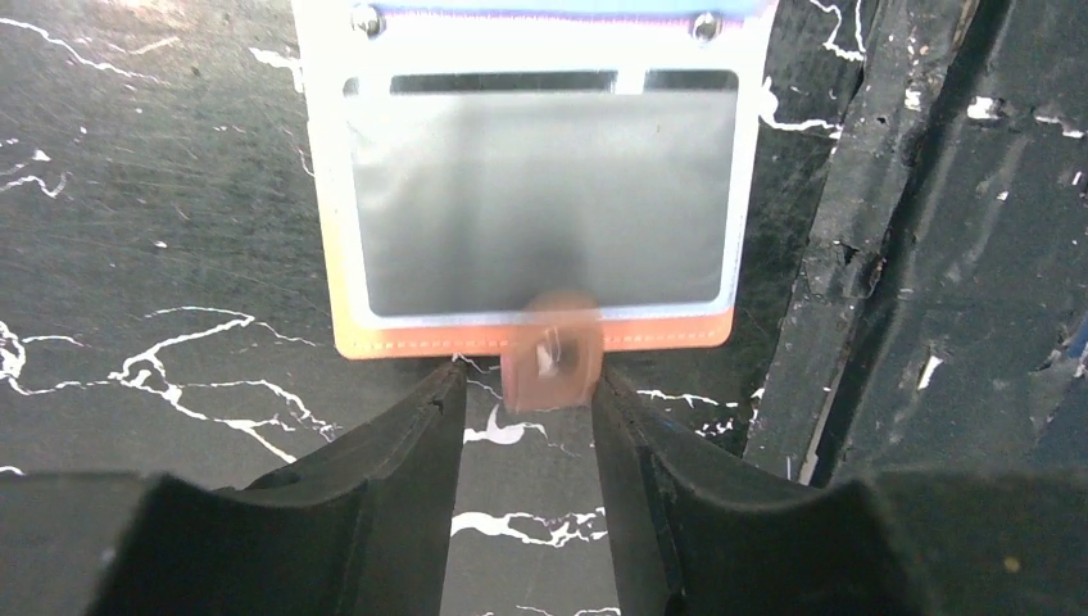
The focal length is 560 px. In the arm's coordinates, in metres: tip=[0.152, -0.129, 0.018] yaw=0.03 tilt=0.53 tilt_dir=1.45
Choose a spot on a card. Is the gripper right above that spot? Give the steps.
Card: at (534, 128)
Going straight down, the gripper lands at: (525, 379)
Gap right in the picture ≈ 0.002 m
Gap up in the picture ≈ 0.064 m
Picture right, in the arm's axes = (cos(yaw), sin(yaw)) = (cos(0.03), sin(0.03)) = (1.000, 0.030)
Picture up, in the arm's axes = (-sin(yaw), cos(yaw)) = (-0.030, 1.000)
Move = gap right × picture right + gap up × picture up = 0.002 × (1.000, 0.030) + 0.064 × (-0.030, 1.000) = (0.000, 0.064) m
New position = tip + move = (0.152, -0.129) + (0.000, 0.064) = (0.152, -0.065) m
Length of the move = √(0.000² + 0.064²) = 0.064 m
Lined up (within 0.02 m)? 0.064 ≥ 0.02, so no
